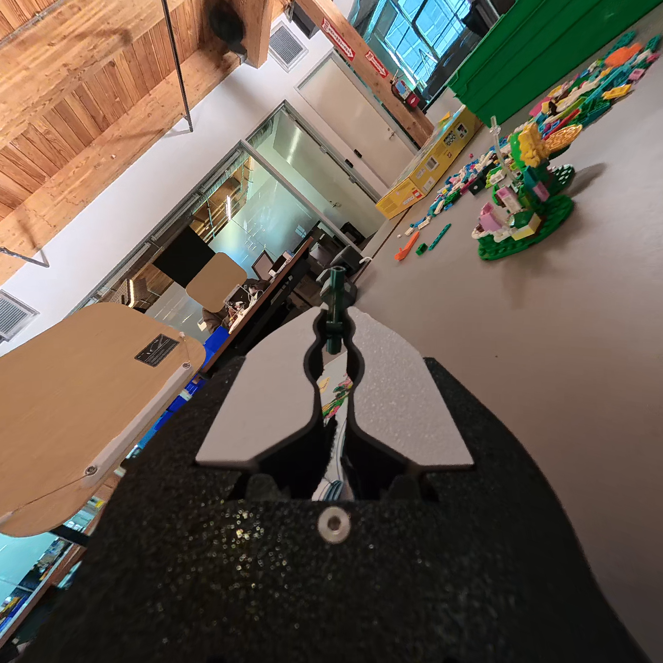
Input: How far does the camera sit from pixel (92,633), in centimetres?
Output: 3.8
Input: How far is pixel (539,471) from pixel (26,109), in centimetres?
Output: 359.3
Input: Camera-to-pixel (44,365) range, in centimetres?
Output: 42.4
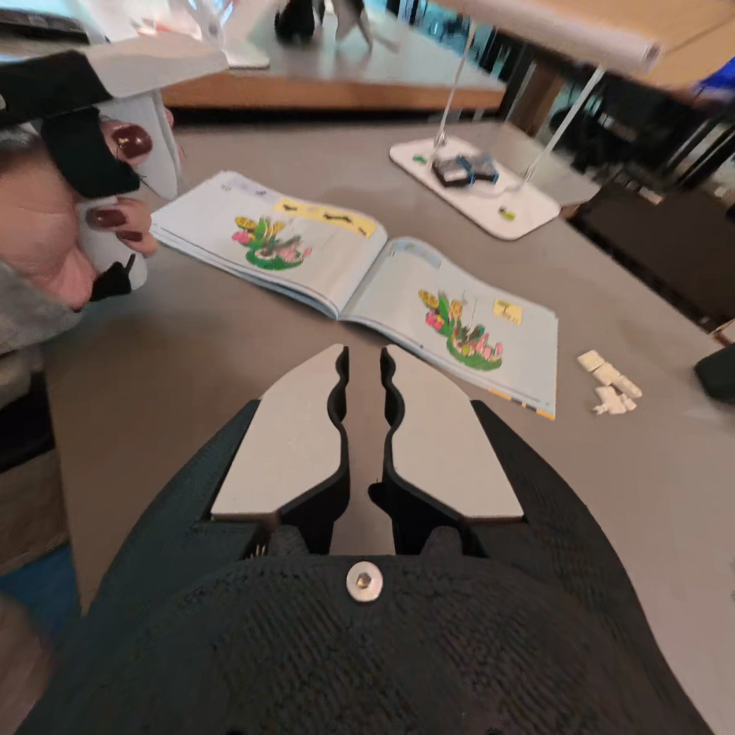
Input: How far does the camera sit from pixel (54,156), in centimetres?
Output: 13.2
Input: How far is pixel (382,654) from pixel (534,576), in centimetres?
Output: 3.0
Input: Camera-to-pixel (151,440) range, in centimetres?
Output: 18.1
